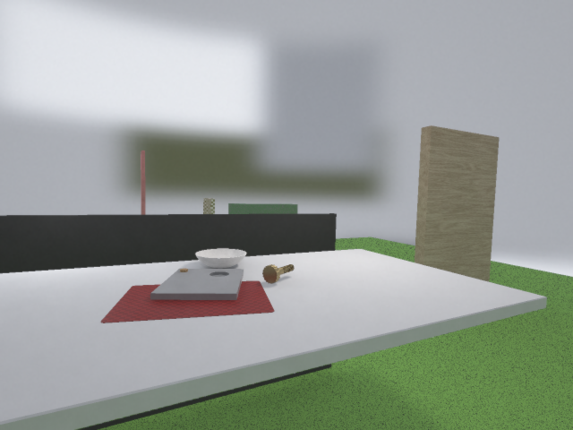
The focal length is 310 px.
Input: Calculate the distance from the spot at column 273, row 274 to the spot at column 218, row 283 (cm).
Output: 13.9
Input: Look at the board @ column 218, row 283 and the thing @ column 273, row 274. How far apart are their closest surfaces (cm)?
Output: 5.4
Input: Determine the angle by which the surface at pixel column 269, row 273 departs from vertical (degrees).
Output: 0
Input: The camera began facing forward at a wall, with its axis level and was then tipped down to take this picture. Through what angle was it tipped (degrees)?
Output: 4
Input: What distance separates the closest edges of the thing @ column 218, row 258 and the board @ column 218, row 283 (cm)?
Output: 3.6
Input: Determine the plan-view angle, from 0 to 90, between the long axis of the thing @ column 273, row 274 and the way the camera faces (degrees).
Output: 35
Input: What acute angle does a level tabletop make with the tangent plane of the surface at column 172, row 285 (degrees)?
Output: 0
